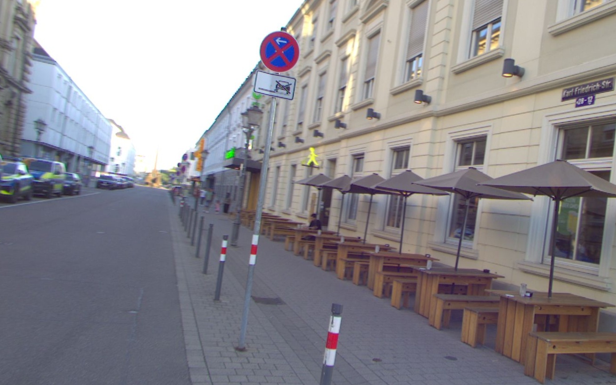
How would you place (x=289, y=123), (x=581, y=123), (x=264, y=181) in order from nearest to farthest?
(x=581, y=123) < (x=289, y=123) < (x=264, y=181)

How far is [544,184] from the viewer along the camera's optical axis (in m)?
5.18

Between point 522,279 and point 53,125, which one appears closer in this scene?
point 522,279

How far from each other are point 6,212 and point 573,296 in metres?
16.7

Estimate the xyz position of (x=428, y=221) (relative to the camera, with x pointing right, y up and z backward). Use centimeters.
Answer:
(281, -65, -1053)

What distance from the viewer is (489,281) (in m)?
7.50

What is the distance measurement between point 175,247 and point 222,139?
46.3m

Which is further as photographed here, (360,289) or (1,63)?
(1,63)

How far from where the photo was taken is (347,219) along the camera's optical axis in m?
15.6

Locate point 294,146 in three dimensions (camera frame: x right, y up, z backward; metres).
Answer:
(-0.61, 2.22, -23.59)

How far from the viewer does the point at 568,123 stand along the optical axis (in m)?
6.98

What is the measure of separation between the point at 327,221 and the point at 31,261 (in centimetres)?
1161

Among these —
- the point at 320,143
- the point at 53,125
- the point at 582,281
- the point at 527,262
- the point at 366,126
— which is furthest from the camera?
the point at 53,125

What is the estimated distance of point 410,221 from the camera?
435 inches

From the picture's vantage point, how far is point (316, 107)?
21.2 meters

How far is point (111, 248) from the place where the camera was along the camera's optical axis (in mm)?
11023

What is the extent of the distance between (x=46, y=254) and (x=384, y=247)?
23.1 ft

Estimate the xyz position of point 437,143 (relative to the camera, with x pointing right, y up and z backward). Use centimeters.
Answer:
(304, 111, -1056)

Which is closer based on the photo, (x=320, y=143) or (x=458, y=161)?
(x=458, y=161)

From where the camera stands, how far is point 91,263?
8.63 meters

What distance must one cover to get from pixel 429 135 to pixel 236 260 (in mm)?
5755

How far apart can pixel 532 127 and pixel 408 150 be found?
4599mm

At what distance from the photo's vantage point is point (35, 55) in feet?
163
